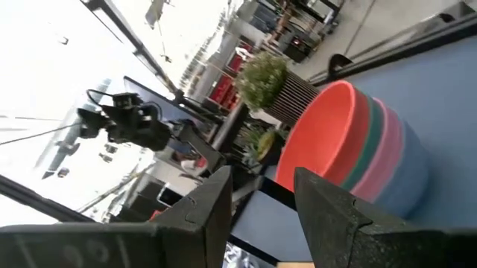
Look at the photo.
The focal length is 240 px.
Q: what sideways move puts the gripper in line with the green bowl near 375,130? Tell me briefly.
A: From here, 3.9 inches right.
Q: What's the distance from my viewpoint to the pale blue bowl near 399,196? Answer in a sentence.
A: It's 8.2 inches away.
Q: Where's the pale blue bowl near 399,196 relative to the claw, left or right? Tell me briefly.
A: Right.
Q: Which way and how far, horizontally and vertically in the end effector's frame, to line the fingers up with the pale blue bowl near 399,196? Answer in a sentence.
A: Shift 5.0 inches right and 2.7 inches down.
